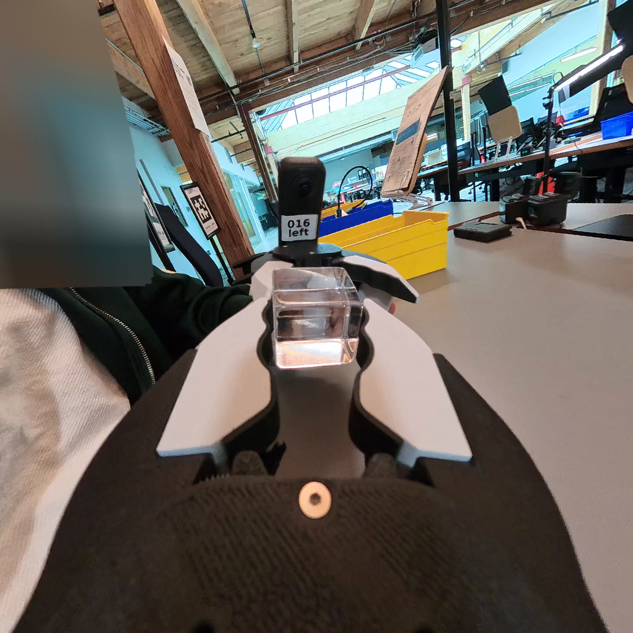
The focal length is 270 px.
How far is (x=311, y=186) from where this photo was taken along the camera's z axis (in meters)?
0.254

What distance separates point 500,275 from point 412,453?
467 mm

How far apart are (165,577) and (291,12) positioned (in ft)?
17.220

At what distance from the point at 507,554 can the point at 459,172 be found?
3.512m

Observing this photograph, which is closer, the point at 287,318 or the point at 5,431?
the point at 287,318

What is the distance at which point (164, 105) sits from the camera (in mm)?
1552

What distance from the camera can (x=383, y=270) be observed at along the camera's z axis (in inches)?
8.78

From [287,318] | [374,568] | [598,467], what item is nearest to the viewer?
[374,568]

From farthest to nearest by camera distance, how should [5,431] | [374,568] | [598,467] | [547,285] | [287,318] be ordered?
[547,285]
[5,431]
[598,467]
[287,318]
[374,568]

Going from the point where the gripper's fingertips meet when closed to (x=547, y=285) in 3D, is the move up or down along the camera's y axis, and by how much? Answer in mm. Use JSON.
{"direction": "up", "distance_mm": 36}

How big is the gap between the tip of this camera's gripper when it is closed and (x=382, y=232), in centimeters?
59.8

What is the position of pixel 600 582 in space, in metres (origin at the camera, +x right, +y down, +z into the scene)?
(0.133, 0.125, 0.125)

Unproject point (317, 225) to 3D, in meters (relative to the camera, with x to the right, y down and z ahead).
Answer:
(0.001, -0.099, 0.288)

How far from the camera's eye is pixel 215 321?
391 mm

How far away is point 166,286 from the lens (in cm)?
39.5

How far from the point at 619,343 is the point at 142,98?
6337 millimetres

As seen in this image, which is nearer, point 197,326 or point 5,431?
point 5,431

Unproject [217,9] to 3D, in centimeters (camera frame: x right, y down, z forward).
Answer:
(-127.4, -395.0, 341.6)

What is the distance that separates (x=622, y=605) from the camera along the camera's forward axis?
4.60 inches

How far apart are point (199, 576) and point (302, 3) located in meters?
5.816

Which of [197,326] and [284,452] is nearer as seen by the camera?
[284,452]

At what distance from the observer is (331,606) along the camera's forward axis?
0.127 ft

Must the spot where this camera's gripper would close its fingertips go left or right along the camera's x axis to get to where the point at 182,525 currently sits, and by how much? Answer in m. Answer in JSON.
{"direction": "left", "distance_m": 0.023}

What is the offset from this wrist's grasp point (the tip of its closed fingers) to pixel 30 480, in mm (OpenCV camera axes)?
(-207, 126, 48)

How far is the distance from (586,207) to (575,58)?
716.5 cm

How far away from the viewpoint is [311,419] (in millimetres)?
271

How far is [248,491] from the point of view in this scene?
0.169 ft
